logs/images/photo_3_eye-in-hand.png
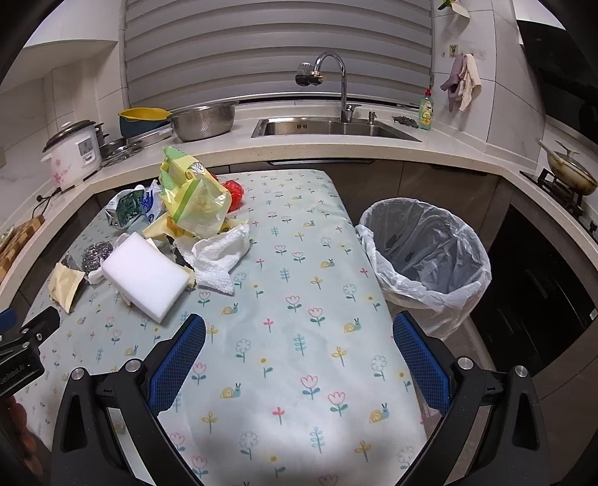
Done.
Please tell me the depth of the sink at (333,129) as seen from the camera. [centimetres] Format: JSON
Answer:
{"estimate_cm": 95.8}
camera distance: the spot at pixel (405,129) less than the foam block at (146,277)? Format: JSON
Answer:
{"estimate": false}
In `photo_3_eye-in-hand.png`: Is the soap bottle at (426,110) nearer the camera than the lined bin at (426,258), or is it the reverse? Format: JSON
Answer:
{"estimate": "lined bin"}
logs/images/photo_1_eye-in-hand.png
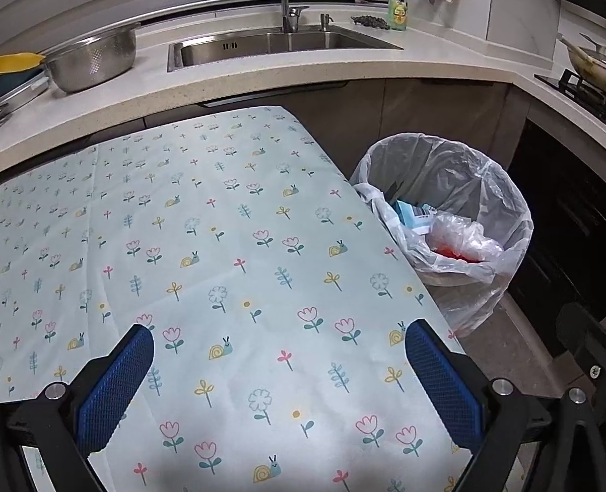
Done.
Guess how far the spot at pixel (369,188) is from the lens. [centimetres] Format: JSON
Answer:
{"estimate_cm": 33.4}
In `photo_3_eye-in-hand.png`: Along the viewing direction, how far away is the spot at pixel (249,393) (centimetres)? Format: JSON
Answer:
{"estimate_cm": 17.7}
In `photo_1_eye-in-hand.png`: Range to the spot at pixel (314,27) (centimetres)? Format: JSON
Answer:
{"estimate_cm": 87.1}
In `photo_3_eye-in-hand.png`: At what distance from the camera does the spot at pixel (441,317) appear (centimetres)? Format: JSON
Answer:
{"estimate_cm": 27.7}
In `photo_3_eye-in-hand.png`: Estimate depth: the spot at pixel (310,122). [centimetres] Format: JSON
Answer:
{"estimate_cm": 94.4}
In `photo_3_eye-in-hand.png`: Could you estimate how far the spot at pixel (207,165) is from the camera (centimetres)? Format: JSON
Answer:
{"estimate_cm": 55.3}
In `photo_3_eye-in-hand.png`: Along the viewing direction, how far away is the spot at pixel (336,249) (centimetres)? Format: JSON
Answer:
{"estimate_cm": 32.6}
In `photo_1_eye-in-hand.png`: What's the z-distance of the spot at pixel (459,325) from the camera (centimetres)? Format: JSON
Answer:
{"estimate_cm": 32.9}
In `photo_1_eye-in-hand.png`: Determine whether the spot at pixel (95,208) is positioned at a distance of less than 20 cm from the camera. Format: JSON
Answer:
{"estimate": false}
